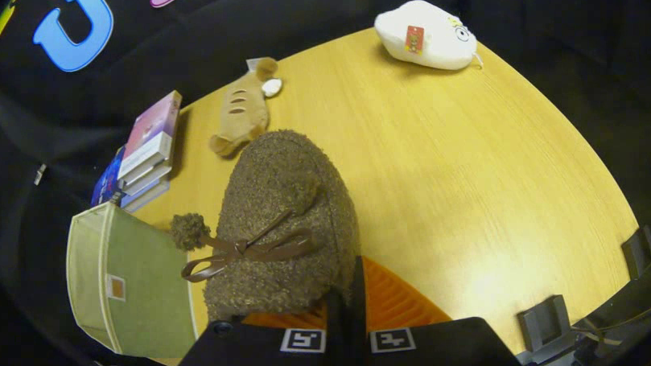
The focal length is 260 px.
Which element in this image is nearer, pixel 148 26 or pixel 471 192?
pixel 471 192

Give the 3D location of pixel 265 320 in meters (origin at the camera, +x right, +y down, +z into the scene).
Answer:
(-0.024, 0.063, 0.089)

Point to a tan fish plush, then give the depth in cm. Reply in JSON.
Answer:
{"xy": [243, 113], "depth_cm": 46.0}

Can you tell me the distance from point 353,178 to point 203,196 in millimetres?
294

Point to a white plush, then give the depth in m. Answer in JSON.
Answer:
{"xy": [427, 34], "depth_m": 0.324}

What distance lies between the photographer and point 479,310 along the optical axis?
0.23m

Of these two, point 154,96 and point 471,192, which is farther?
point 154,96

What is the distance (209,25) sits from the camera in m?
0.54

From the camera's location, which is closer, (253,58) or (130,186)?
(130,186)

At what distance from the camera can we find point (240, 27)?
57.8cm

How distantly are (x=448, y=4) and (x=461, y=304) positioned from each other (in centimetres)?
95.2

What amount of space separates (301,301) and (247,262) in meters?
0.03

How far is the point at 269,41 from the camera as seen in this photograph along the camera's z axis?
0.64 m

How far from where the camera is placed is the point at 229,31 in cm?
58.1

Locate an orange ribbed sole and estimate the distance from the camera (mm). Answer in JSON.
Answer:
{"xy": [395, 302], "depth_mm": 96}

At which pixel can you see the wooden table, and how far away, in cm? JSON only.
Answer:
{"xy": [471, 178], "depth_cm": 30.7}

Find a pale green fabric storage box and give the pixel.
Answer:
[129,282]

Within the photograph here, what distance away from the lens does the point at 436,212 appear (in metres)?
0.31

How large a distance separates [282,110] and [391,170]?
0.920 feet

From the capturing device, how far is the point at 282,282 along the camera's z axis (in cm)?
10.7

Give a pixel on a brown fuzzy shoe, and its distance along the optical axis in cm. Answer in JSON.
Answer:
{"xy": [282, 218], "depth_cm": 13.0}

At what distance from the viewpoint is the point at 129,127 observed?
0.75 metres

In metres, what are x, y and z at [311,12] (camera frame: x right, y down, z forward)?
(-0.053, -0.536, 0.586)
